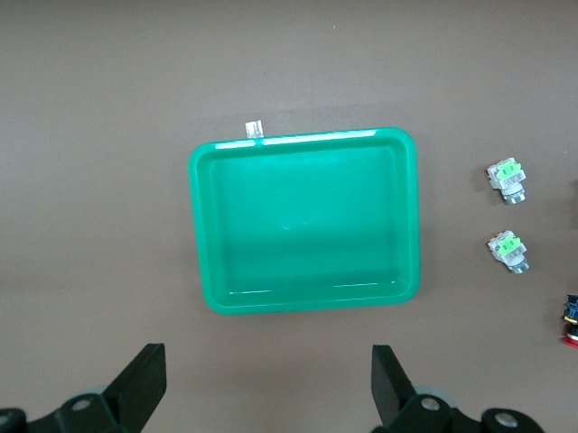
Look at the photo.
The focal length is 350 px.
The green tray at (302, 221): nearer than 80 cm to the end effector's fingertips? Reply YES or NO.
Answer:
YES
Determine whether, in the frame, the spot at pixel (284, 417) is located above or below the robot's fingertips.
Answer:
below
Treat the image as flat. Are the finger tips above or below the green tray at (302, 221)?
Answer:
below
